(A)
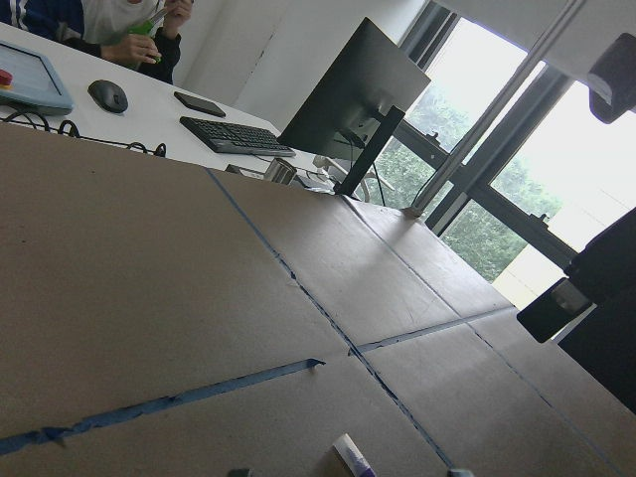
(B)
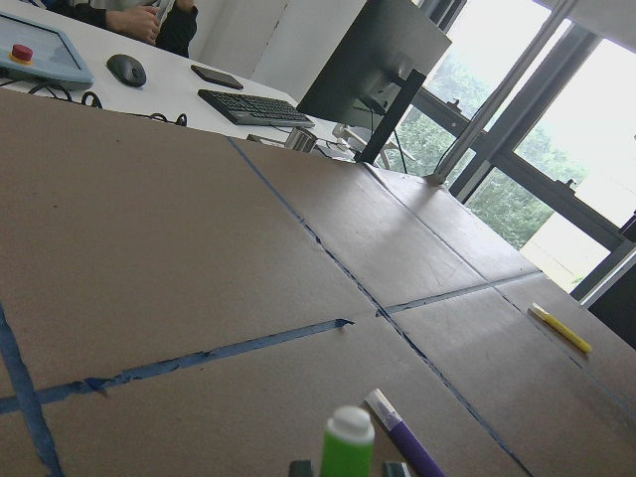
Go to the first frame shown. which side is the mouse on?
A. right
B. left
B.
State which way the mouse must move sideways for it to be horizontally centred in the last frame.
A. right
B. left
A.
